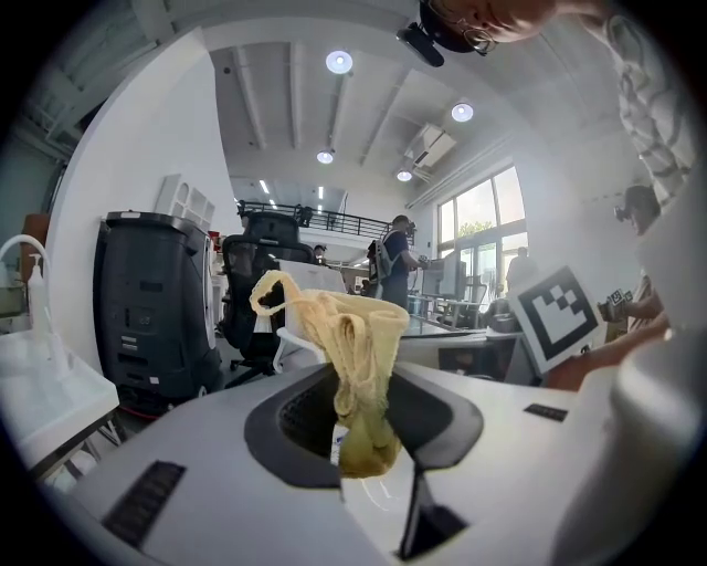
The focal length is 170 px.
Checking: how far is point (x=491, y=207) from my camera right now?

3.62 metres

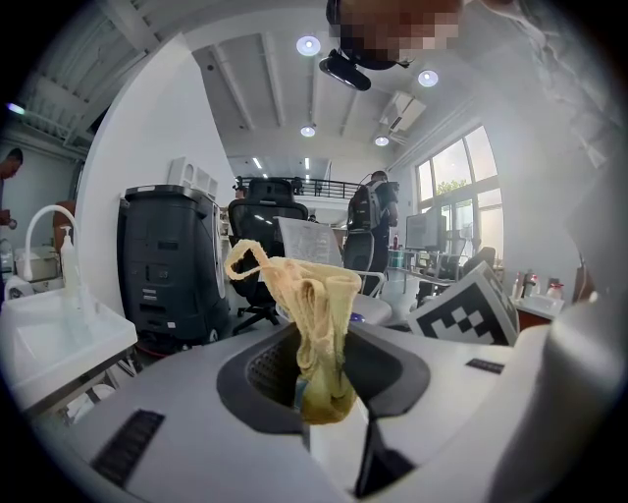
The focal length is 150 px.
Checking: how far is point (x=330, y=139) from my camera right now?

5.18 metres

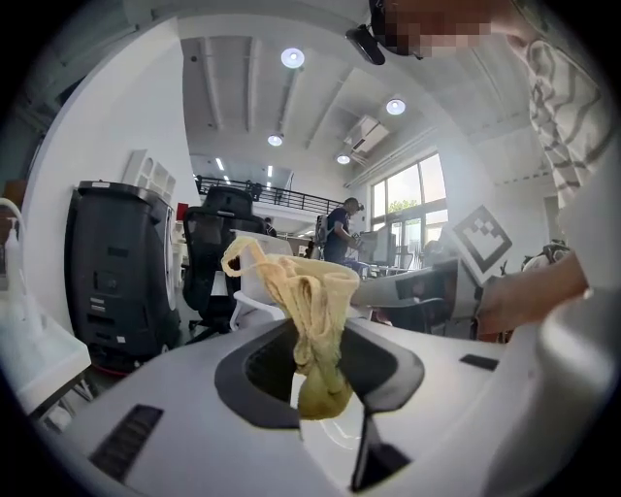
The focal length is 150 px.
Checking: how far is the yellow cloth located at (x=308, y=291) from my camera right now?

0.10 metres

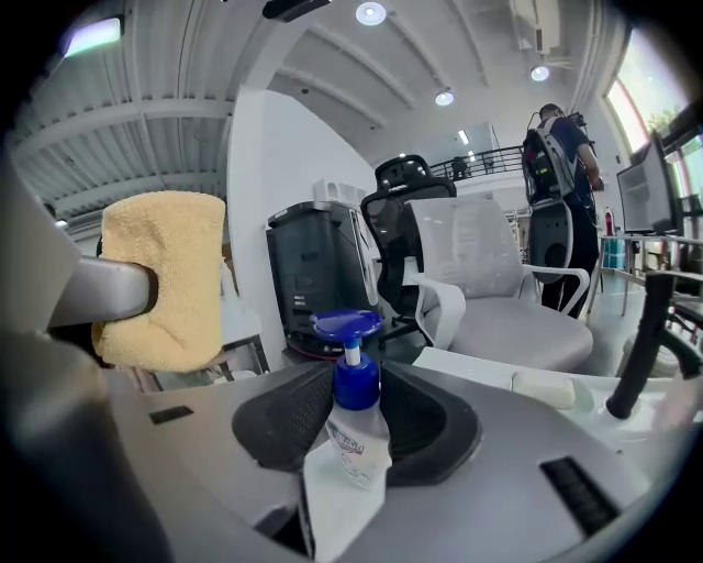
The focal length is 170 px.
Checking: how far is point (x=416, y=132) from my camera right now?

4.33 metres

